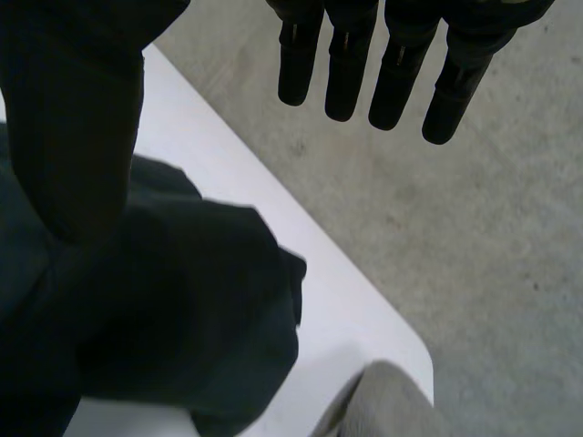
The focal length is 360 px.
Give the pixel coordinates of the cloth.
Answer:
(182,309)

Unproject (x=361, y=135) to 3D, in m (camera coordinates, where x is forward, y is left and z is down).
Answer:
(0.591, -0.120, -0.132)

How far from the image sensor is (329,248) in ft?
2.031

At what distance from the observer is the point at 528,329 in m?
0.566

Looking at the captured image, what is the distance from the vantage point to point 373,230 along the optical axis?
0.632m

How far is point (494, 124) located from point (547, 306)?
0.292m

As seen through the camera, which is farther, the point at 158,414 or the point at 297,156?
the point at 297,156

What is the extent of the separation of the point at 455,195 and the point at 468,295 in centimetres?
17.3

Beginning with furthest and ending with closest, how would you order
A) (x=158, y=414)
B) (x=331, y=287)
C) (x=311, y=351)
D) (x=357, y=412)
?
(x=331, y=287) > (x=311, y=351) > (x=357, y=412) > (x=158, y=414)

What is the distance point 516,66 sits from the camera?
1.526ft

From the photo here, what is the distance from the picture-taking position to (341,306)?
0.518m

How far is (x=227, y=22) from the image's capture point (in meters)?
0.612

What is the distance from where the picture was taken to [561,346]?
0.552 metres

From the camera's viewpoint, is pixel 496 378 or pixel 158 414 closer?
pixel 158 414

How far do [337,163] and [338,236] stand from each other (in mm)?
133

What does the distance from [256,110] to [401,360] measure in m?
0.479

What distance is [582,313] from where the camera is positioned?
0.528 m

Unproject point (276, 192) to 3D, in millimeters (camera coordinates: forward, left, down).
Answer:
(614, 20, -39)
